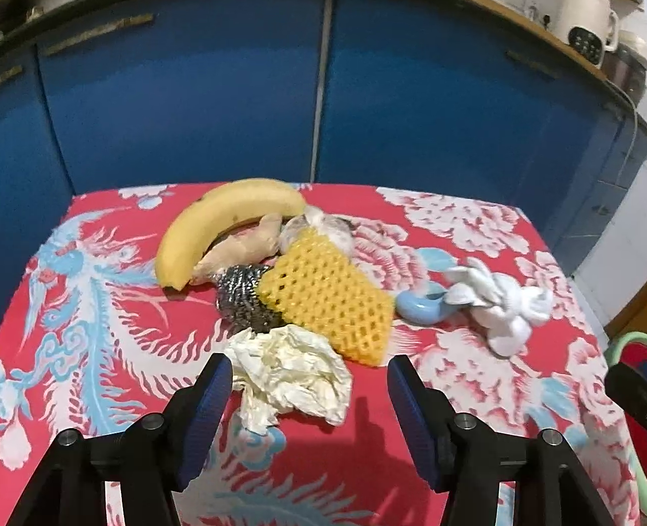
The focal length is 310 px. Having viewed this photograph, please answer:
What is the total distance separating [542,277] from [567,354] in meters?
0.092

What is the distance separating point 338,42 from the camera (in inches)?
12.83

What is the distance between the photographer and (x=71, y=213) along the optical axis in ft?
0.886

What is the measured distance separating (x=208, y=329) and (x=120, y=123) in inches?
12.77

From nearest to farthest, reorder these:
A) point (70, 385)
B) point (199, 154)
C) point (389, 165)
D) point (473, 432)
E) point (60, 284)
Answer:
1. point (473, 432)
2. point (70, 385)
3. point (60, 284)
4. point (199, 154)
5. point (389, 165)

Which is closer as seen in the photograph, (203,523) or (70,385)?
(203,523)

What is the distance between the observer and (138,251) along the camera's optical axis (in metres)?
0.236

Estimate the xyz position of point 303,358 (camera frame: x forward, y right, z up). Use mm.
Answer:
(143, -10, -46)

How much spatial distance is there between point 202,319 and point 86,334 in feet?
0.308

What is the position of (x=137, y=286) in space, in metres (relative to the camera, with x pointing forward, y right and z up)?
(0.210, -0.144, -0.017)

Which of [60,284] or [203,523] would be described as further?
[60,284]

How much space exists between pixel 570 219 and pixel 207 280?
102.1cm

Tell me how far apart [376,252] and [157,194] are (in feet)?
0.773

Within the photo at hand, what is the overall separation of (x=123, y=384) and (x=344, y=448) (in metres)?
0.141

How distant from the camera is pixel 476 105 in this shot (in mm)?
426

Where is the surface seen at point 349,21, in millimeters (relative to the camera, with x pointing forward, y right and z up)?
(305, 35, 305)

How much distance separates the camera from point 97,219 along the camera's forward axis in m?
0.263

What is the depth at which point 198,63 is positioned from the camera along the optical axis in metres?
0.301

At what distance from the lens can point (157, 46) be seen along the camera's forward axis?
0.875ft

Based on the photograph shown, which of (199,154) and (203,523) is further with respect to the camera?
(199,154)

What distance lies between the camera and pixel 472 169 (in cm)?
52.8

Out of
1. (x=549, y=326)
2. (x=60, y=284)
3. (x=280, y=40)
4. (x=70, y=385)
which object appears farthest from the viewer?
(x=280, y=40)

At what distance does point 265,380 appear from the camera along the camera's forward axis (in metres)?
0.136
